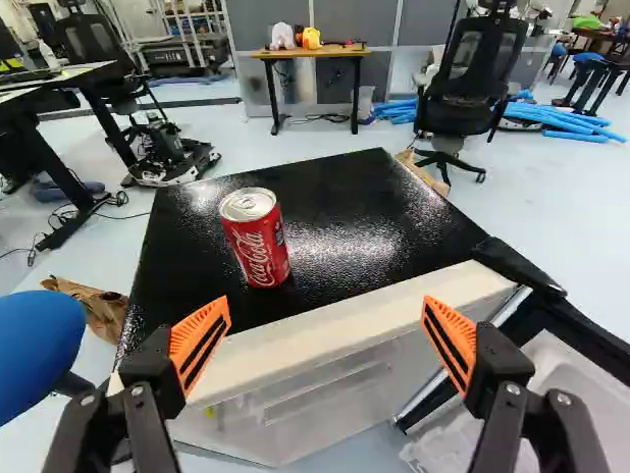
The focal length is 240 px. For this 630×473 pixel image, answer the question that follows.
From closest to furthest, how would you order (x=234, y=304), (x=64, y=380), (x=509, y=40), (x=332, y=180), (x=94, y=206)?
(x=234, y=304) < (x=332, y=180) < (x=64, y=380) < (x=509, y=40) < (x=94, y=206)

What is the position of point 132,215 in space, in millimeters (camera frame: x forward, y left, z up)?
(1744, 1277, 144)

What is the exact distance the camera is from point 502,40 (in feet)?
4.09

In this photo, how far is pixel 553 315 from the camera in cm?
25.0

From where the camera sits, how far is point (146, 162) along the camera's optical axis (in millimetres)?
1987

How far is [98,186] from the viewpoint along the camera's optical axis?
75.62 inches

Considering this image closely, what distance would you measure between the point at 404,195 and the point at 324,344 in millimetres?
285

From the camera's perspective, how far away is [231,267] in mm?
314

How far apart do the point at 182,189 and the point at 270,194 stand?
290mm

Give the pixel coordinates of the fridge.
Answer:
(434, 292)

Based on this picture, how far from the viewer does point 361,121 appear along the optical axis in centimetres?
280.4

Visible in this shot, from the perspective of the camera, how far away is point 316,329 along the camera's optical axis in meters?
0.24

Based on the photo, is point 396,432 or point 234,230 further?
point 396,432

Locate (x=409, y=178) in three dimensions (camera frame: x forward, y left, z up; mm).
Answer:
(445, -172, 105)

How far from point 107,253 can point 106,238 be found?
0.16m

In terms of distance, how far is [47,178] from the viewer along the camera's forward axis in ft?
7.46

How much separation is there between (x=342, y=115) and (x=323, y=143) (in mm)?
700

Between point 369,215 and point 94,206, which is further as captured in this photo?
point 94,206
